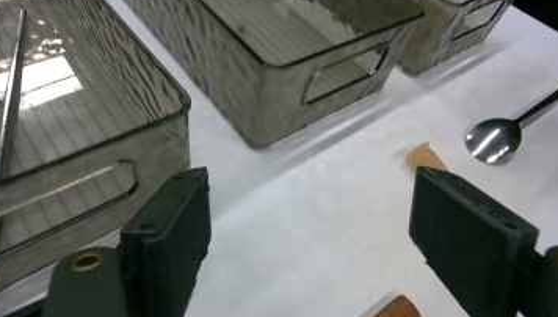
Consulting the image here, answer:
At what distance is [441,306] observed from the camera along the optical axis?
0.659 feet

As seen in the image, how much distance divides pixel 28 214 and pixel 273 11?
0.285 meters

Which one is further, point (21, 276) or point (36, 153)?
point (36, 153)

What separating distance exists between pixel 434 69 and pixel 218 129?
0.237 m

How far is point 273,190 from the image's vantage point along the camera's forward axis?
232 millimetres

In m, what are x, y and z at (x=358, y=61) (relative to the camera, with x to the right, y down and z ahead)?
(0.076, -0.092, 0.326)

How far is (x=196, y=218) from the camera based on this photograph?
0.087 m

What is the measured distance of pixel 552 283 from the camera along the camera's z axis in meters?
0.059

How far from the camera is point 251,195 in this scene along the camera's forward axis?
0.227 m

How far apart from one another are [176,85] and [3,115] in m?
0.146

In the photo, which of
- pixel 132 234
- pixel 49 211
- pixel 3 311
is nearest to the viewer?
pixel 132 234

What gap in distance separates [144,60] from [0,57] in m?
0.157

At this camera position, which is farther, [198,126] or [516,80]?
[516,80]

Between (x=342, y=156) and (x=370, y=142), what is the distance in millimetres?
31

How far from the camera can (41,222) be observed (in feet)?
0.627

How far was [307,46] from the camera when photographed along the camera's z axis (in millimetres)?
334

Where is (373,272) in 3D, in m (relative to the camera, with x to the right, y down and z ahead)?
(0.059, 0.071, 0.208)

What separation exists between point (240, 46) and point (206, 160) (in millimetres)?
82

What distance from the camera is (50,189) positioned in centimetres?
14.0

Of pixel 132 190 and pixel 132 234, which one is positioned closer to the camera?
pixel 132 234

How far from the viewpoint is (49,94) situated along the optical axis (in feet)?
0.811

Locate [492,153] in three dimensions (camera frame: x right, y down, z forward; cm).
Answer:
(18.1, -0.5, 28.3)

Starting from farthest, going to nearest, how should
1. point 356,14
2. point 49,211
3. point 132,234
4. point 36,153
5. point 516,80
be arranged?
1. point 516,80
2. point 356,14
3. point 36,153
4. point 49,211
5. point 132,234
